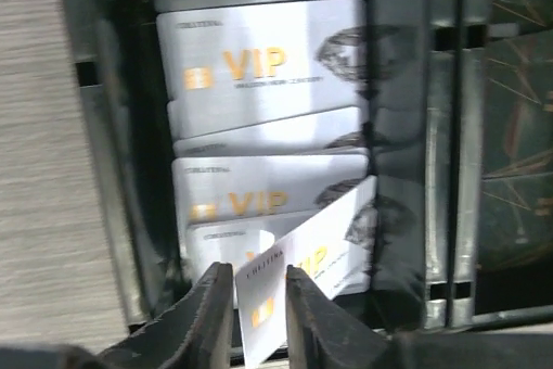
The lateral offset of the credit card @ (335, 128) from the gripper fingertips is 3.5 cm right.
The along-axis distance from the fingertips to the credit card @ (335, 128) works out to 7.4 cm.
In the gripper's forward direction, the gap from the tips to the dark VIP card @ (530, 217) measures 6.5 cm.
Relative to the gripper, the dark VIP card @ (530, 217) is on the right.
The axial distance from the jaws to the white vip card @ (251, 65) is 8.7 cm.
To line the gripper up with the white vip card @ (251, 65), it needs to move 0.3 cm left.
